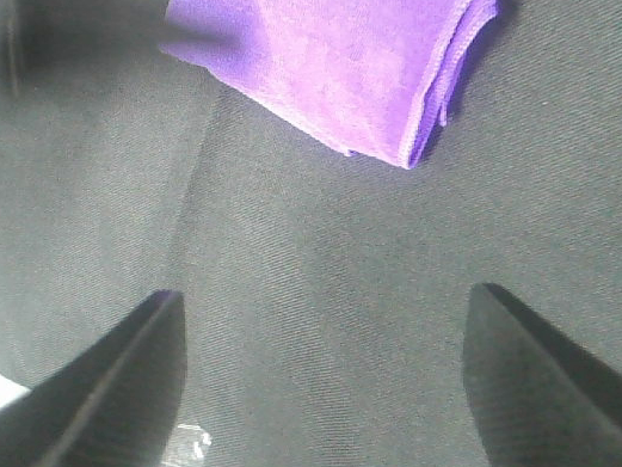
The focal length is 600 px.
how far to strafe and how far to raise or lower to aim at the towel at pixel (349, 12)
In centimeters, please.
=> 1.9 to the right and 4.1 up
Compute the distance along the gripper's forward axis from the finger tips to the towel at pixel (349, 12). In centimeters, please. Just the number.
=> 22.2
